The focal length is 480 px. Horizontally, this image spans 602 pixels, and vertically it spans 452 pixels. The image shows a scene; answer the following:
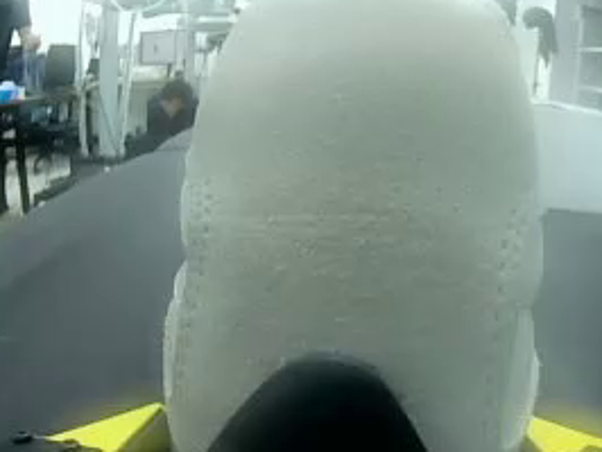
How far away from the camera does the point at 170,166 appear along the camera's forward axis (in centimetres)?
50.8

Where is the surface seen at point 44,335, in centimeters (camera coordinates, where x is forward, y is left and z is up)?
(18.2, 11.2, -4.6)

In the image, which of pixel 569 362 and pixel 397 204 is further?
pixel 569 362

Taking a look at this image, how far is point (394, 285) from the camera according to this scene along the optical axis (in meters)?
0.065

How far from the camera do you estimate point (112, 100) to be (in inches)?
77.60

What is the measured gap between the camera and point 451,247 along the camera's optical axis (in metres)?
0.065

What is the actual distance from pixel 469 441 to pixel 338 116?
0.056 metres

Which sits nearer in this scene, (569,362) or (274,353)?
(274,353)

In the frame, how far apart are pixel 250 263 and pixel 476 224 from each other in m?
0.034

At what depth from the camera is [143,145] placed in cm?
233.1

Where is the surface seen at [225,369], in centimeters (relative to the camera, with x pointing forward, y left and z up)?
(7.1, 1.2, -2.2)

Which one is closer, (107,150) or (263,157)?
(263,157)

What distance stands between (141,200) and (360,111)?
1.140ft

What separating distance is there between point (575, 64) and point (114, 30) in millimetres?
4322

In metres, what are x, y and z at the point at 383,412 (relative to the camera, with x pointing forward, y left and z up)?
(0.062, -0.011, -0.026)

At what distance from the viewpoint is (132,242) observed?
0.288 metres

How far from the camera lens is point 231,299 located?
71mm

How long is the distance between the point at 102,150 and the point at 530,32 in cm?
408.4

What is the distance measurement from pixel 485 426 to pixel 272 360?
3.7cm

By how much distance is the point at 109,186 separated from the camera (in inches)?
16.67

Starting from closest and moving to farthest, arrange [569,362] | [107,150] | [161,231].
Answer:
[569,362] → [161,231] → [107,150]

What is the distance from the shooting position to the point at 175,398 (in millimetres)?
78

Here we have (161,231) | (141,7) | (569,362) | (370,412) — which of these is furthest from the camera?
(141,7)
